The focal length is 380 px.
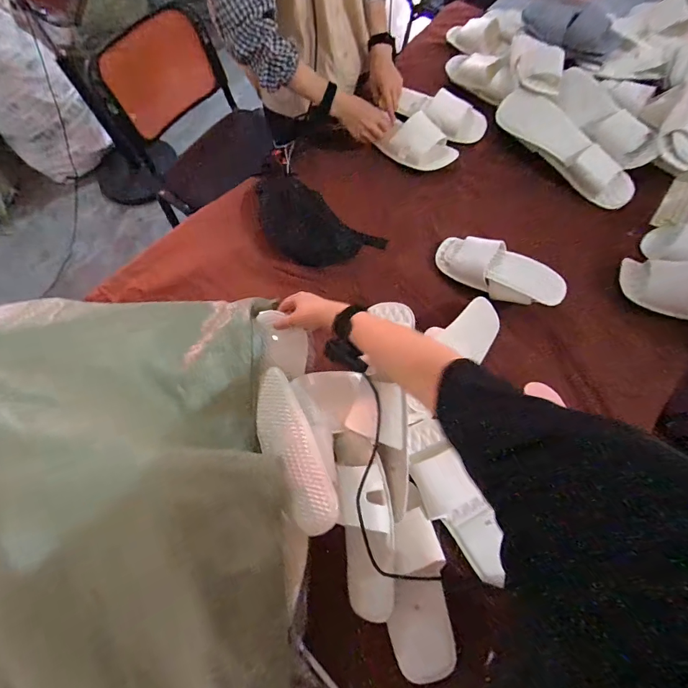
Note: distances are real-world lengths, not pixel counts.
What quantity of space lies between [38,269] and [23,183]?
0.49m

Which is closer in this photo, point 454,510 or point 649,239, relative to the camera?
point 454,510

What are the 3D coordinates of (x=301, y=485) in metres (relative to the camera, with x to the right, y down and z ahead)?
(-0.061, 0.204, 0.555)

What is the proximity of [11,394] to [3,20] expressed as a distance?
212.4 cm

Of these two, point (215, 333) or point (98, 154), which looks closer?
point (215, 333)

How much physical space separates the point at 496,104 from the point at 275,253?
0.68 meters

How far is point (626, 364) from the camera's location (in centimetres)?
75.4

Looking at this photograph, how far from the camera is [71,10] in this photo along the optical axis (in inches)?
52.52

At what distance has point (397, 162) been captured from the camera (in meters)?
0.92

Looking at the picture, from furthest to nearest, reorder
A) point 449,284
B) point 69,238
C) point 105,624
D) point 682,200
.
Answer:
1. point 69,238
2. point 682,200
3. point 449,284
4. point 105,624

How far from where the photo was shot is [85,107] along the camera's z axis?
68.19 inches

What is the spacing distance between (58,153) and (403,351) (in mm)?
2179

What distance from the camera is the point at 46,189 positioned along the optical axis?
186.0 centimetres

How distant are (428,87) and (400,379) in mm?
1043

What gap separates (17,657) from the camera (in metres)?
0.39

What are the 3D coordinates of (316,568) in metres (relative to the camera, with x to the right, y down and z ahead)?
(-0.044, 0.363, 0.620)

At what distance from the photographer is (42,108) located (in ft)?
5.68

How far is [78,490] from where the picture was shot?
43.8cm

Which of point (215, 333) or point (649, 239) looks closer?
point (215, 333)

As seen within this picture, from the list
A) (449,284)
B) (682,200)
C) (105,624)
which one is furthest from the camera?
(682,200)

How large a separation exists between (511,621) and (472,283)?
1.843ft

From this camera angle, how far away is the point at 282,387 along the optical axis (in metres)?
0.63

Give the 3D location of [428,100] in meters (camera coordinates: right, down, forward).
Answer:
(0.207, -0.601, 0.946)
